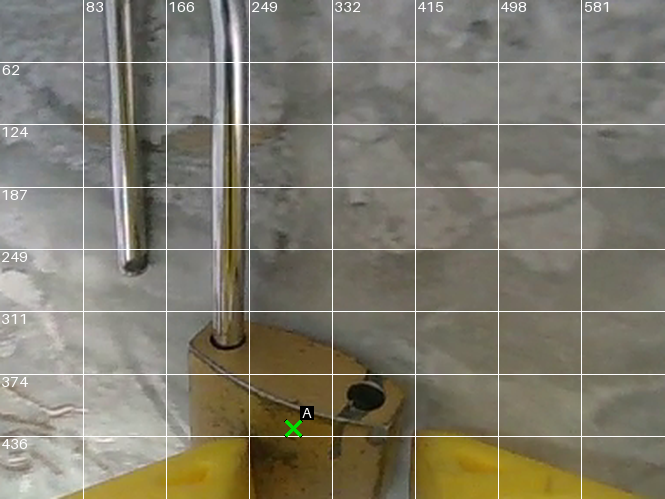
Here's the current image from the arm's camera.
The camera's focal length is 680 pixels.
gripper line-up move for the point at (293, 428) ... 1 centimetre to the left, 1 centimetre up
